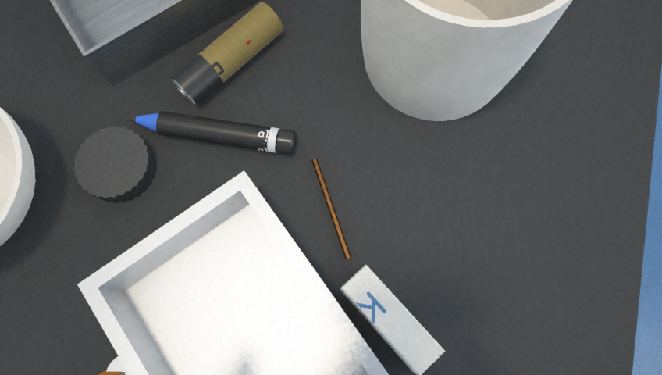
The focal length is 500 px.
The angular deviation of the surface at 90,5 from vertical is 90 degrees.
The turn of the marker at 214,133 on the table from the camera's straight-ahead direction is 75 degrees.
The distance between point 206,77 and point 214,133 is 1.3 inches.
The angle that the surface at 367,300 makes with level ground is 0 degrees.
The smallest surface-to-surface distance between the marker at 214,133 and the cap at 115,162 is 0.2 inches.
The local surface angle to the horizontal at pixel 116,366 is 0 degrees.
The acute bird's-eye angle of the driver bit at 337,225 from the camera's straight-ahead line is 14 degrees.
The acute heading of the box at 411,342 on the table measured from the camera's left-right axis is 48 degrees.
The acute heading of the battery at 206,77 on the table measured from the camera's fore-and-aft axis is 51 degrees.
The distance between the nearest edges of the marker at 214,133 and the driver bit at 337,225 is 0.4 inches.
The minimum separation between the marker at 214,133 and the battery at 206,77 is 0.3 inches.
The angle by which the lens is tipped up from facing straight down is 15 degrees.
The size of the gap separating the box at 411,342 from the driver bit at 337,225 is 0.4 inches.
